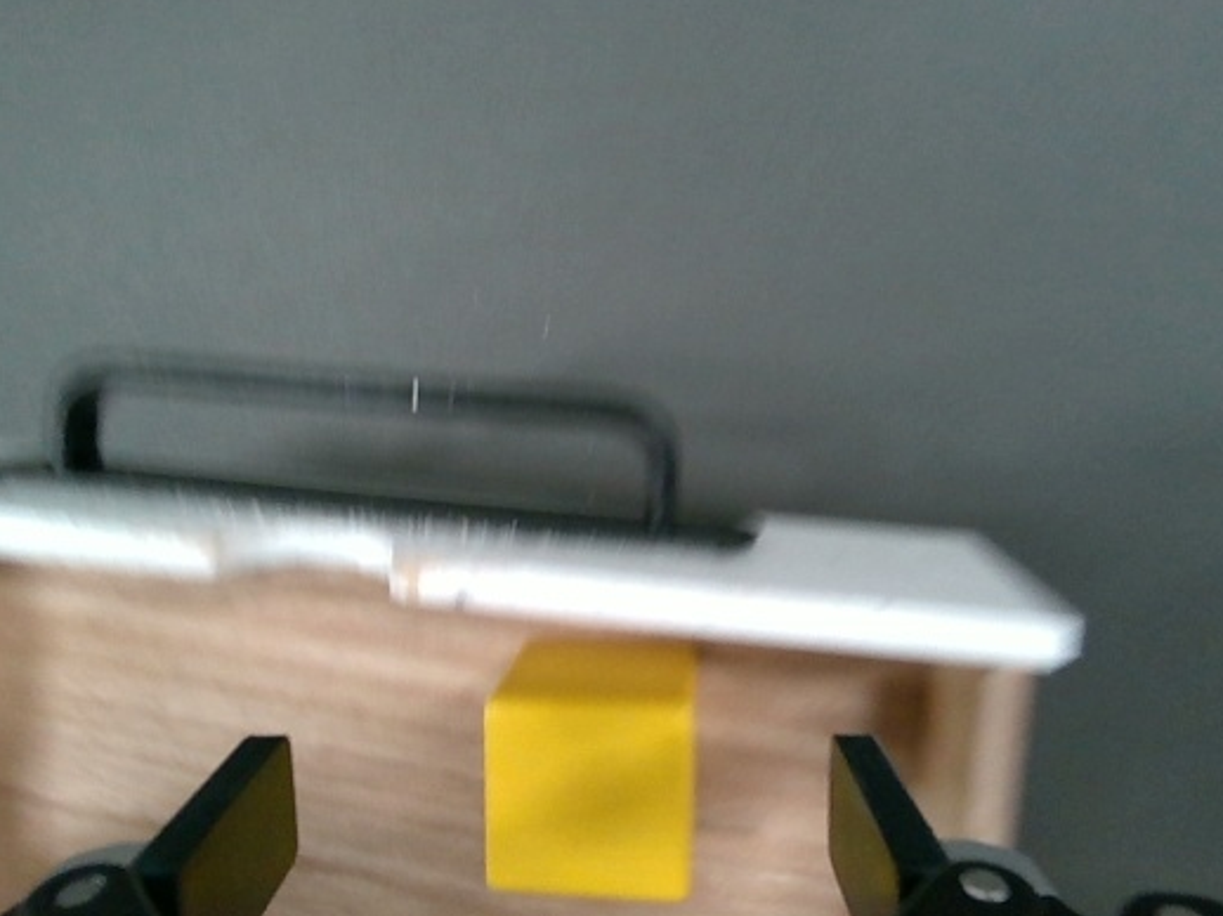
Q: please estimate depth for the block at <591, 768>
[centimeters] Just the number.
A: 20.7
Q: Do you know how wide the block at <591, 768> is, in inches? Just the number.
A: 1.9
